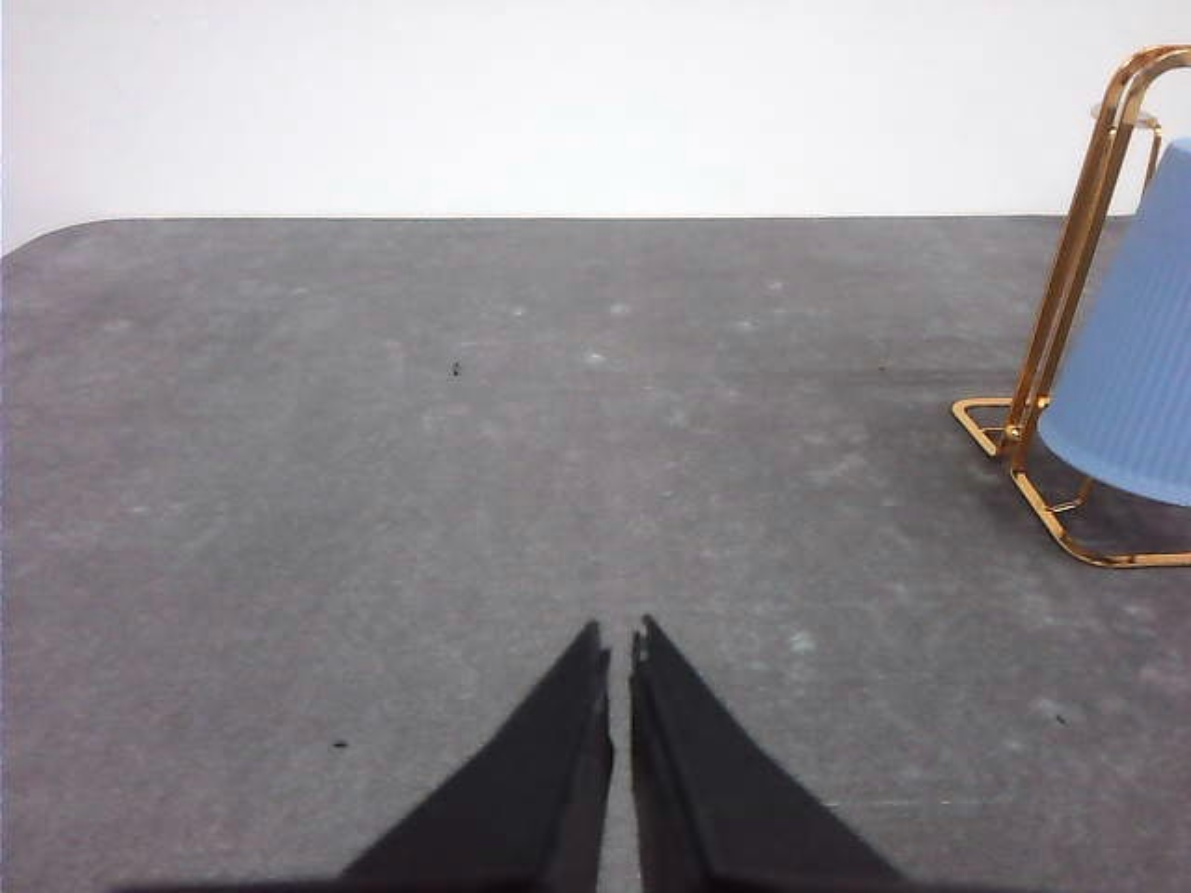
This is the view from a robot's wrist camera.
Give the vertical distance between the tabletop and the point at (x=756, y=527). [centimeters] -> It's 0.0 centimeters up.
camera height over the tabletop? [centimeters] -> It's 21.0 centimeters up.
